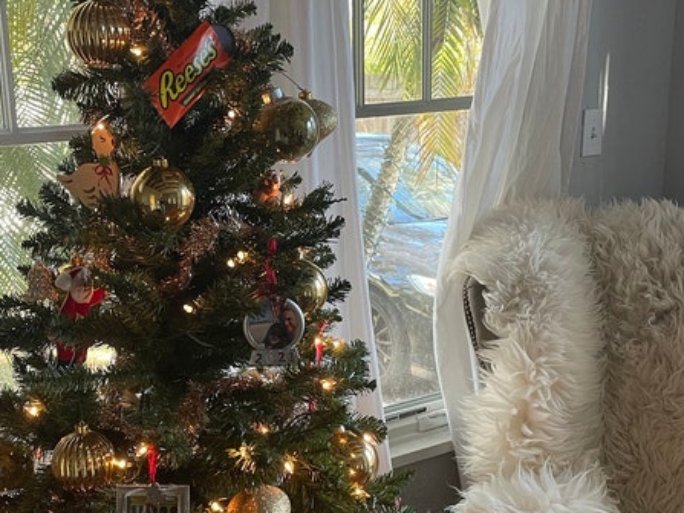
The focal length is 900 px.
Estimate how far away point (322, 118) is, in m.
1.068
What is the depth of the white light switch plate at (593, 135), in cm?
208.8
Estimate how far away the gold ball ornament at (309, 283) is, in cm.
99.7
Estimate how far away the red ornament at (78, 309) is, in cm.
97.9
